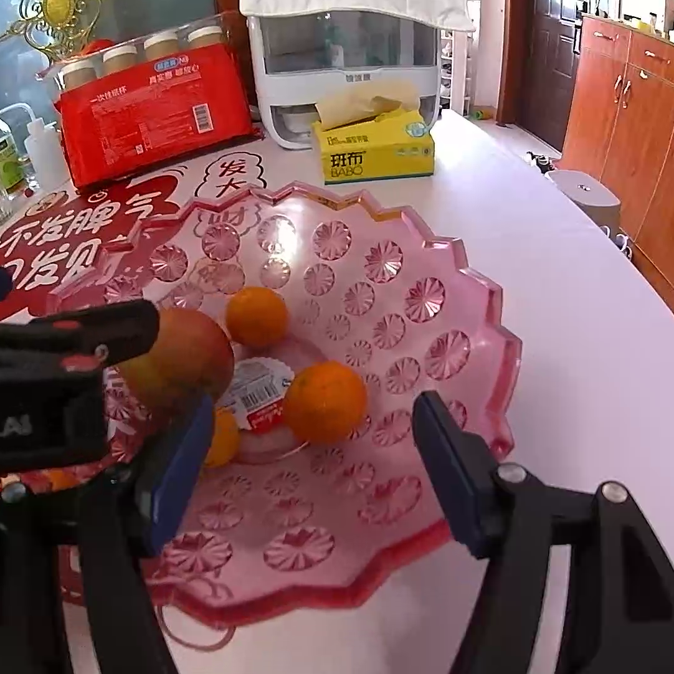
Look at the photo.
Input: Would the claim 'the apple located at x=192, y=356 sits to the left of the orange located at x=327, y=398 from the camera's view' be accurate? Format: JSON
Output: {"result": "yes"}
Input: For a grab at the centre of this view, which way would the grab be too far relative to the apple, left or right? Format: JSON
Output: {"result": "right"}
